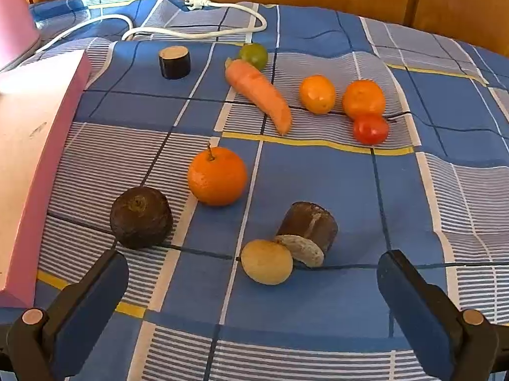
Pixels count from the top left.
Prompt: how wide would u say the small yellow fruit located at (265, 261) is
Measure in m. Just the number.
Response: 0.028

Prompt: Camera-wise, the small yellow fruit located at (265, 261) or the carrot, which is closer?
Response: small yellow fruit

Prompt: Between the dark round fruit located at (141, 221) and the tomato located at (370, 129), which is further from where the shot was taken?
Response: tomato

